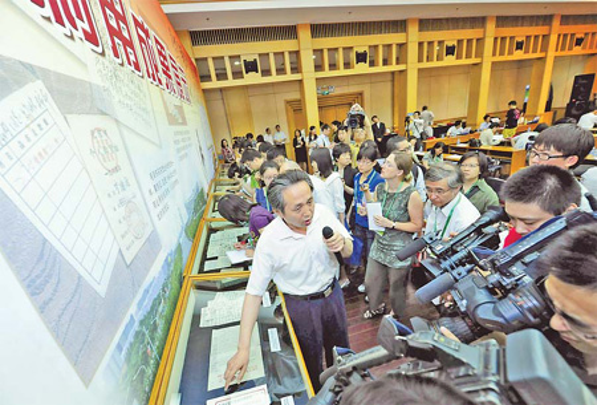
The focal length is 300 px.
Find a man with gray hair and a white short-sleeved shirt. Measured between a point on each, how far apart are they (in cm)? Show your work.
Man with gray hair: pixel (299, 274), depth ≈ 158.1 cm
White short-sleeved shirt: pixel (296, 256), depth ≈ 153.8 cm
Offset in the image plane ≈ 10.0 cm
Depth offset = 158.1 - 153.8 = 4.3 cm
Total distance = sqrt(offset in the image plane^2 + depth offset^2) = sqrt(10.0^2 + 4.3^2) = 10.9 cm
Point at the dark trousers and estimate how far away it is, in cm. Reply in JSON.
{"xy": [319, 329], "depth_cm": 168.3}
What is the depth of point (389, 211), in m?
2.286
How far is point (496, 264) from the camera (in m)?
1.190
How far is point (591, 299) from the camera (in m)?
0.888
